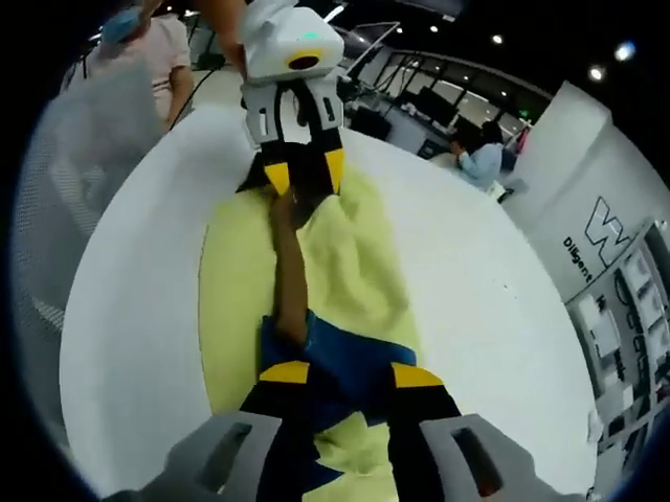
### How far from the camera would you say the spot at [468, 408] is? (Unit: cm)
approx. 15.1 centimetres

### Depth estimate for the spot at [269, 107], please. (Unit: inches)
approx. 6.0 inches

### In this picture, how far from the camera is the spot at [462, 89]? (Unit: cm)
approx. 283.2 centimetres

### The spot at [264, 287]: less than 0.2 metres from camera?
yes

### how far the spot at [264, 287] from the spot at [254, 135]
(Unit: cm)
approx. 13.5 centimetres

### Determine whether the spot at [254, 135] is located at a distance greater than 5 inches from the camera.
yes

